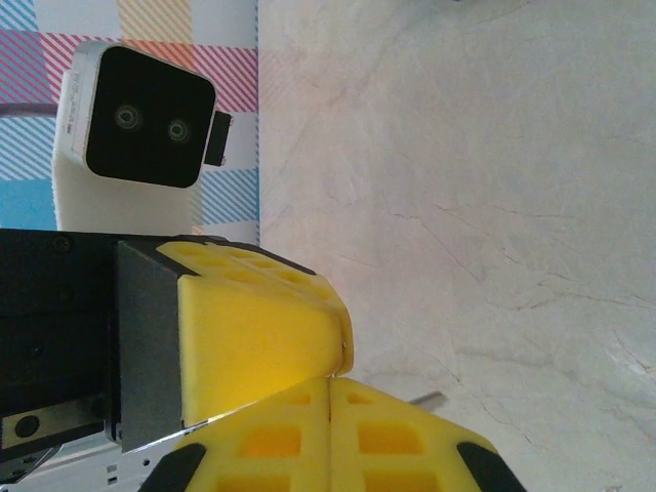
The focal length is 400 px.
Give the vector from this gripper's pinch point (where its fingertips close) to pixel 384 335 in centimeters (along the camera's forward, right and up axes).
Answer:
(22.5, 4.7, -3.4)

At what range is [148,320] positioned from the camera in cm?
10.4

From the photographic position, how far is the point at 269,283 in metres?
0.10

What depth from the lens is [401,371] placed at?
30.1 cm

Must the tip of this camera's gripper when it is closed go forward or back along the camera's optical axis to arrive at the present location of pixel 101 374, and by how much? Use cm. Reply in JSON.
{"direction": "forward", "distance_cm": 3.5}

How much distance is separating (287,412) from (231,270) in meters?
0.05

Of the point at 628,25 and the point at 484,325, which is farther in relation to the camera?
the point at 484,325

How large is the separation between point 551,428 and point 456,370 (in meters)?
0.06

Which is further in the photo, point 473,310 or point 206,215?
point 206,215

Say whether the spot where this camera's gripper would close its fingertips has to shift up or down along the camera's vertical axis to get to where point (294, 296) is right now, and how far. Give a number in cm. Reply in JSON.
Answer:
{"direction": "up", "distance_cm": 2.3}

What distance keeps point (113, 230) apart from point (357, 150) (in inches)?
8.57

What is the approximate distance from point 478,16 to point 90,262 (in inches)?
8.04

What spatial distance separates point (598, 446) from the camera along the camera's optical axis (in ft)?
0.55

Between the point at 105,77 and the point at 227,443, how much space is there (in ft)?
0.37

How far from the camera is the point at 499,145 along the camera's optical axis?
0.641ft

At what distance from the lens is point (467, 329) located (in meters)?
0.23

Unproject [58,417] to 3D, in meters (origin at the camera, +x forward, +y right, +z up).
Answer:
(0.122, -0.081, -0.052)

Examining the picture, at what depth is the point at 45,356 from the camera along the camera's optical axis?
0.12 m

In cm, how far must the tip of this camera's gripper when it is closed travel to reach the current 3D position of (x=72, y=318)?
8.3

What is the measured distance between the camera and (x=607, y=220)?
6.06 inches

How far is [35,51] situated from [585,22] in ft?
1.87

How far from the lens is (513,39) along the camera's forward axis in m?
0.18

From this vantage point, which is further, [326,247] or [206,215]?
[206,215]

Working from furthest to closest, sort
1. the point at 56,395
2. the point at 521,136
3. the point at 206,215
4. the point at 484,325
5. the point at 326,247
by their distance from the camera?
1. the point at 206,215
2. the point at 326,247
3. the point at 484,325
4. the point at 521,136
5. the point at 56,395

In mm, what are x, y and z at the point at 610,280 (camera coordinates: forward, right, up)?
(156, 112, -13)

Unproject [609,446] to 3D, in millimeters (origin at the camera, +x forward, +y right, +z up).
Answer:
(164, 118, -82)

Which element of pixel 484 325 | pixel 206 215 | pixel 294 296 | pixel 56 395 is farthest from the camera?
pixel 206 215
